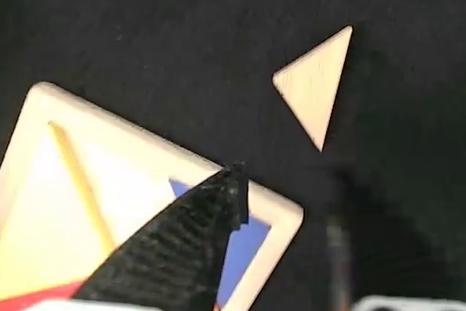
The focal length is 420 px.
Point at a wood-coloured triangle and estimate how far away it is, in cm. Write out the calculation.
Location: (314, 84)
Edges: (276, 73), (338, 89)
Span in the image = √((338 − 276)² + (89 − 73)²) = 64 px
True span ≈ 2.4 cm
Distance from the camera = focal length × true span / span in the image = 420 × 2.4 / 64 = 15.8 cm
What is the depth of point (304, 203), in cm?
18.7
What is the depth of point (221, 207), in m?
0.108
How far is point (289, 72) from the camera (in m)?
0.160
